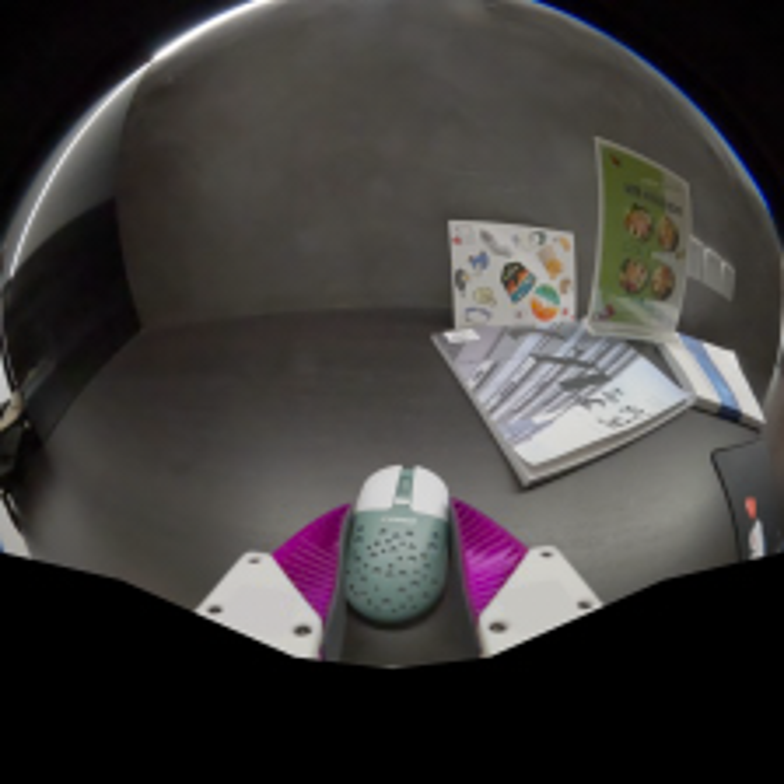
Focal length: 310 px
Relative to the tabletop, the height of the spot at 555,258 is 10.7 centimetres.
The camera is 19.4 centimetres above the tabletop.
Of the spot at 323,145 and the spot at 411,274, the spot at 323,145 is higher.
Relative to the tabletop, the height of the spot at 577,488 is 0.0 centimetres.
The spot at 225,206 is 21.2 centimetres above the tabletop.
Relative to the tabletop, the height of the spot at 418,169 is 22.4 centimetres.
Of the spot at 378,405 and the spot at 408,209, the spot at 408,209 is higher.
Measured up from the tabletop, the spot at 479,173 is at 22.4 centimetres.
